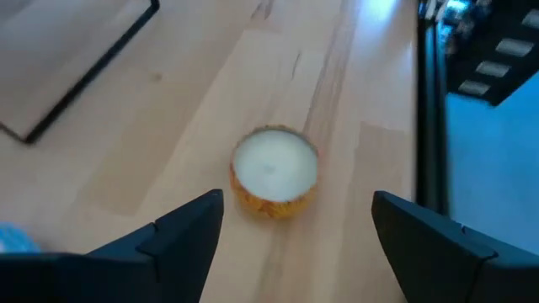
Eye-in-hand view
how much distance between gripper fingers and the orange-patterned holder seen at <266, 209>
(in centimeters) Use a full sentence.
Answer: The distance separating the orange-patterned holder seen at <266, 209> from the fingertips is 6.3 cm.
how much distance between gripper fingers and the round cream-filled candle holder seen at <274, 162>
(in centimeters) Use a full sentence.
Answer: The distance separating the round cream-filled candle holder seen at <274, 162> from the fingertips is 7.3 cm.
